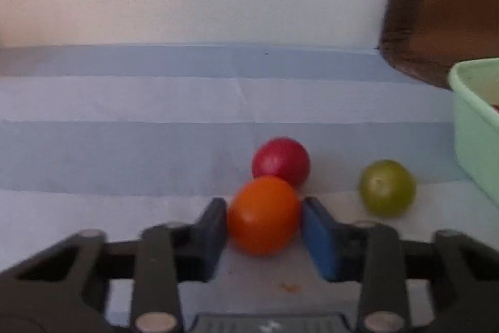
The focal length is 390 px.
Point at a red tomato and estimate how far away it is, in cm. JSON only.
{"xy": [280, 162], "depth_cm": 17.1}
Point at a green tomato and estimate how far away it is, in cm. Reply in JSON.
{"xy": [386, 188], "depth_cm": 17.1}
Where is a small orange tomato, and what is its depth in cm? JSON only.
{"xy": [264, 215], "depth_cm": 13.9}
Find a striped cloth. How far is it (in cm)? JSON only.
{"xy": [54, 156], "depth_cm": 18.3}
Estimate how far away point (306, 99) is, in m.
0.267
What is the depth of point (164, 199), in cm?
17.2
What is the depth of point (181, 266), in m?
0.097
